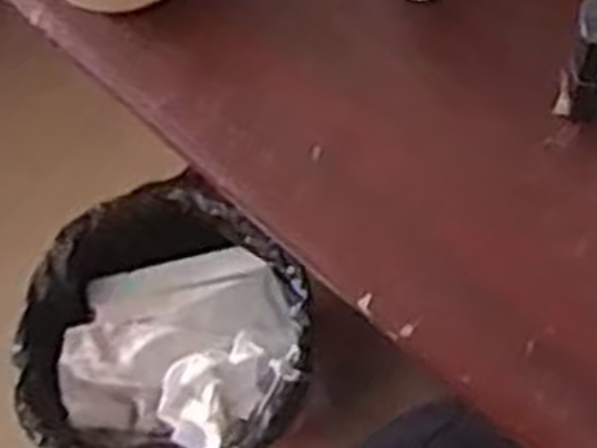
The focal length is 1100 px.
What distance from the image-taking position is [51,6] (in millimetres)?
513

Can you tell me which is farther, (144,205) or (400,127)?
(144,205)

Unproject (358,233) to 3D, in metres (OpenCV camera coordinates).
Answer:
(0.025, 0.004, 0.458)

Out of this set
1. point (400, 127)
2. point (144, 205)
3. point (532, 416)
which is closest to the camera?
point (532, 416)

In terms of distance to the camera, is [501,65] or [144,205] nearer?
[501,65]

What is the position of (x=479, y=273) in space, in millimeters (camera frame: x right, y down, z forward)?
(73, 20, 440)

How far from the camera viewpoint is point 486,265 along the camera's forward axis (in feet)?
1.443

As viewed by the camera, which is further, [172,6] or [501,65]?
[172,6]

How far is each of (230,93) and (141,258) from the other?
50.9 cm

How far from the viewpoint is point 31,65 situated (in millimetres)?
1306

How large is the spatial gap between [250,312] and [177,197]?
0.116 m

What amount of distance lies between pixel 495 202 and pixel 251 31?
5.28 inches

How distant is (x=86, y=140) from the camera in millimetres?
1339

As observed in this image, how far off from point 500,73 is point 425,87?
32 mm

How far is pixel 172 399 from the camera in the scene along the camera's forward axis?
0.933m

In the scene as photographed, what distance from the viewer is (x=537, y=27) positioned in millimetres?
458

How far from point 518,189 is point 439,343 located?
7.0 centimetres

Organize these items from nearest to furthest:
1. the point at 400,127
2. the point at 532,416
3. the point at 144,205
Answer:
1. the point at 532,416
2. the point at 400,127
3. the point at 144,205

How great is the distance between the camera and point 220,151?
1.582 feet

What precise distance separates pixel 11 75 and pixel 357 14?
887mm

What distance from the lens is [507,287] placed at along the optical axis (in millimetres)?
435

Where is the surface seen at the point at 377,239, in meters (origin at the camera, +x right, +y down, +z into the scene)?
(0.033, 0.006, 0.455)

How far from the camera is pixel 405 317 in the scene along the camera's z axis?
0.445 m
